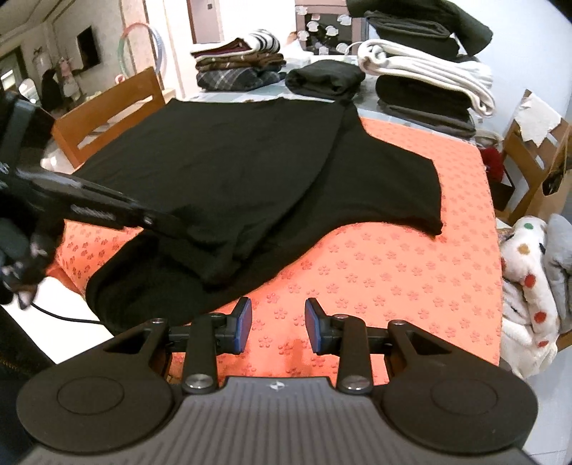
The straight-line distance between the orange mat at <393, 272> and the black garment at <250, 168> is 24.4 centimeters.
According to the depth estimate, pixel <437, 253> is 26.3 centimeters from the camera.
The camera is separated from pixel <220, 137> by 45.5 centimeters.
